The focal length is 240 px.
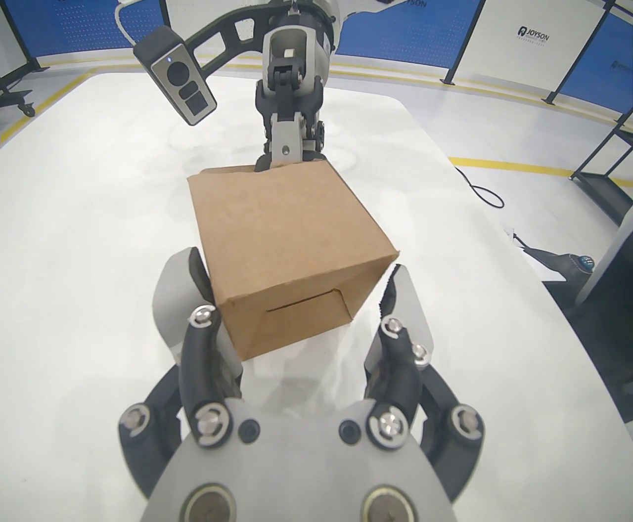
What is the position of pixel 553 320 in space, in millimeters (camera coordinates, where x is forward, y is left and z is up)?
(191, -219, -48)

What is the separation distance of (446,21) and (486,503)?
349.2cm

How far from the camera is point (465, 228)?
0.252 m

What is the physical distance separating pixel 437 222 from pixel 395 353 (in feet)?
0.727

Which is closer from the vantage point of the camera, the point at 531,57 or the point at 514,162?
the point at 514,162

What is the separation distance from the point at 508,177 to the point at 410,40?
1.913 m

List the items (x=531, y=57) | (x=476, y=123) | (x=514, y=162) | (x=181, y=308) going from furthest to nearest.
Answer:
(x=531, y=57), (x=476, y=123), (x=514, y=162), (x=181, y=308)

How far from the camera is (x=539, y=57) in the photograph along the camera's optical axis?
2.265 m

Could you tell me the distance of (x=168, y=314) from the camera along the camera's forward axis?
80 millimetres

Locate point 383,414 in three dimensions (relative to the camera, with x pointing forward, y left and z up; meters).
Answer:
(0.058, -0.020, -0.037)

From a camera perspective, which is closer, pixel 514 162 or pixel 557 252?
pixel 557 252

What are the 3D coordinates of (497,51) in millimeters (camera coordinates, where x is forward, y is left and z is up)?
(2298, -2114, 2325)

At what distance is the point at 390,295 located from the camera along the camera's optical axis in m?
0.104

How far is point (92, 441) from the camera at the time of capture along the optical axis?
0.367 feet

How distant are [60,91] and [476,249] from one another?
10.140 ft

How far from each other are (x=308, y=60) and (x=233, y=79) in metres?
0.362

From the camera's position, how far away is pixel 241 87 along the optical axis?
40.8 cm

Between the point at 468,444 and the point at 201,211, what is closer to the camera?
the point at 468,444

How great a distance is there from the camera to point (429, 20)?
2113 millimetres

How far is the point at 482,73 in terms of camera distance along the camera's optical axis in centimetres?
250.4

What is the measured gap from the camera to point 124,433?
2.40 inches

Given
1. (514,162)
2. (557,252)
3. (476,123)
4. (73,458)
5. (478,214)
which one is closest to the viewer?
(73,458)

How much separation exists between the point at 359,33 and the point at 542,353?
3156 millimetres
